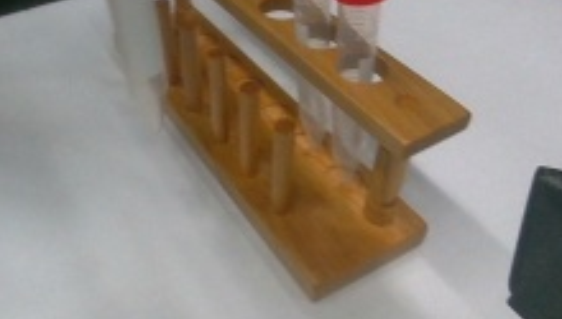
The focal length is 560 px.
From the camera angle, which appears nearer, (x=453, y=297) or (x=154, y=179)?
(x=453, y=297)

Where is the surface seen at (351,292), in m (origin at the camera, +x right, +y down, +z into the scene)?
(0.031, 0.062, 0.270)

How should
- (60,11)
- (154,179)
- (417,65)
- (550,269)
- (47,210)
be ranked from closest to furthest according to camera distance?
(550,269) → (47,210) → (154,179) → (417,65) → (60,11)

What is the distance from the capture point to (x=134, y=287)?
0.261 meters

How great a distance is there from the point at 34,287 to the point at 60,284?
0.012 m

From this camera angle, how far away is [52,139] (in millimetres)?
329

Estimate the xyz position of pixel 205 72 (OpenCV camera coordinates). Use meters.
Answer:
(-0.043, -0.049, 0.312)

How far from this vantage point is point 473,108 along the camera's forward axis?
1.207 feet

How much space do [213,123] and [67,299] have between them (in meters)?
0.120

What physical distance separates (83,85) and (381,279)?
23.1 cm

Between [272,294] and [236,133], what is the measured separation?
9.7cm

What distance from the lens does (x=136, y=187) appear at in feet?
1.004

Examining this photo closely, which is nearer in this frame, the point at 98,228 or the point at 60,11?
the point at 98,228

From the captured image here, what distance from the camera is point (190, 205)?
30.0cm

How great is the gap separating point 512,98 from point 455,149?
6.6 cm

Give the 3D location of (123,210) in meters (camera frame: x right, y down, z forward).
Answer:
(-0.086, 0.028, 0.294)

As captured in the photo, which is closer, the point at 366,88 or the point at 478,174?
the point at 366,88

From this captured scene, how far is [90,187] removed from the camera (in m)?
0.304

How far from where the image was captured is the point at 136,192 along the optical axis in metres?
0.303

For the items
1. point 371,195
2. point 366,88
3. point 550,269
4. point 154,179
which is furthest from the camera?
point 154,179

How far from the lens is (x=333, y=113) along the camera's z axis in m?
0.268

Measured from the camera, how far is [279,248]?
0.886 feet

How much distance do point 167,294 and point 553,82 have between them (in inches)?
11.22
